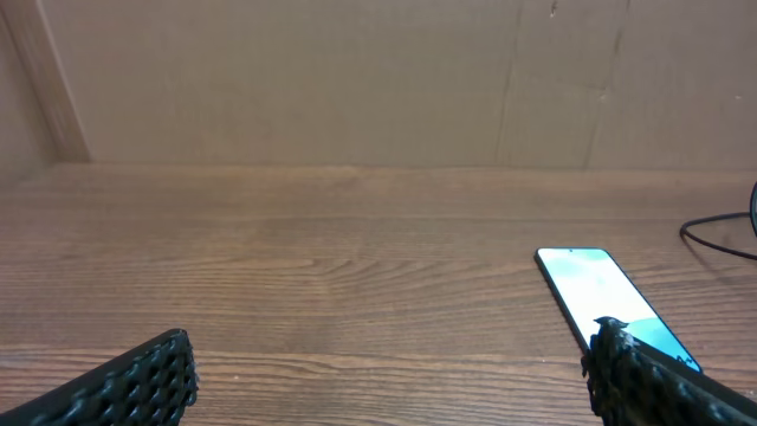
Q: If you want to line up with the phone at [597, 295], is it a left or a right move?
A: Right, I think.
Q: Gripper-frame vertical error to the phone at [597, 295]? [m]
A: Go 0.146m down.
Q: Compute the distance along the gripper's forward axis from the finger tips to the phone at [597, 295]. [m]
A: The phone at [597, 295] is 0.208m ahead.
